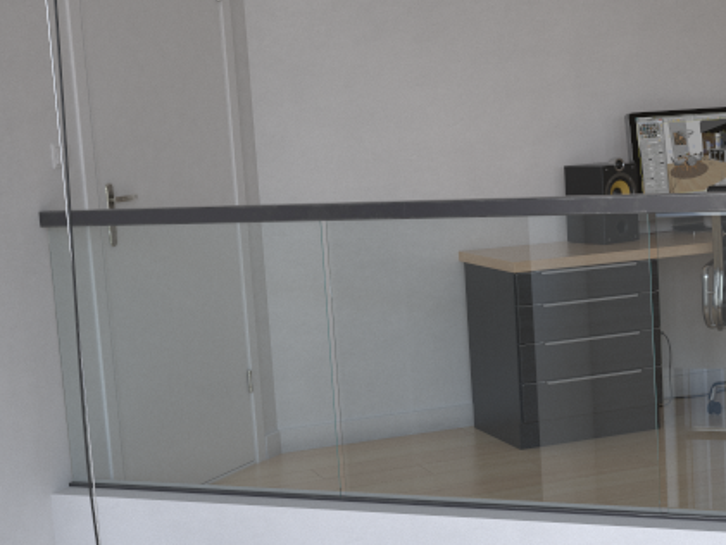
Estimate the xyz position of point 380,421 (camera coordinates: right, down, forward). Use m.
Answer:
(0.05, 0.44, 4.55)

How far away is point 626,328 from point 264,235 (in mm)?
1161

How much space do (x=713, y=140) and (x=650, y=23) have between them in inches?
22.7

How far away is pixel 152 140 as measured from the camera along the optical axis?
18.2 ft

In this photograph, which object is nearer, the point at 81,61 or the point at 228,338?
the point at 228,338

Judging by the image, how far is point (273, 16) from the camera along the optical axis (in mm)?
6116

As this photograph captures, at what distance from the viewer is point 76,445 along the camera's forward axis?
5.08m

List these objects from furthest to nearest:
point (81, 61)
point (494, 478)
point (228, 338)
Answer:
point (81, 61)
point (228, 338)
point (494, 478)

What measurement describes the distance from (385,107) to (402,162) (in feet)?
0.77

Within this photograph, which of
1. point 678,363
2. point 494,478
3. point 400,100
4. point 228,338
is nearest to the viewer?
point 678,363

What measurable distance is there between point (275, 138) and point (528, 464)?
2.27 meters

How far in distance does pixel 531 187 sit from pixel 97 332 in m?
2.25

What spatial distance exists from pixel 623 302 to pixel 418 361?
2.17ft

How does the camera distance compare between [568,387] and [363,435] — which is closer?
[568,387]

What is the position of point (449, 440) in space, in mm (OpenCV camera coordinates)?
(252, 491, 4450)

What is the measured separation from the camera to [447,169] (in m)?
6.39

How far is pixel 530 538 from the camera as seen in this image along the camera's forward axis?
14.0ft

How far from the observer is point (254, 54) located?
6.11 metres

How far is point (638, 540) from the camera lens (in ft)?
13.5

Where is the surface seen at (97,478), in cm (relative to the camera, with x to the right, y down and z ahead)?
(-85, 67, 506)

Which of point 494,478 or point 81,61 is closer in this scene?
point 494,478

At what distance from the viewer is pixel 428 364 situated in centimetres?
445

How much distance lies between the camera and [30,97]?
4.97 meters
